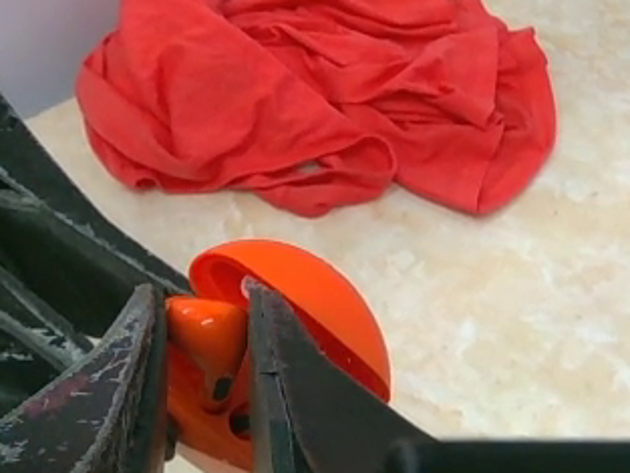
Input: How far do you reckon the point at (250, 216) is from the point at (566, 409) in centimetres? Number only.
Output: 23.1
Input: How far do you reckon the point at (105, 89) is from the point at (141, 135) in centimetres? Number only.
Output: 6.5
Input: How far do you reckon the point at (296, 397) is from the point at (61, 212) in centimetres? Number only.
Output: 9.8
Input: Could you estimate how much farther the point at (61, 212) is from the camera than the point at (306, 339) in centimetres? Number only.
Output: 5.4
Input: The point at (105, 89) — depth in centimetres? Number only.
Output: 57.8
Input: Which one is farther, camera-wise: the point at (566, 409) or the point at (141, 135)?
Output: point at (141, 135)
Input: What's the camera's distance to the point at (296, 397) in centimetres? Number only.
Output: 9.4
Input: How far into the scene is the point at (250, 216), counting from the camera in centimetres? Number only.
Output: 54.0
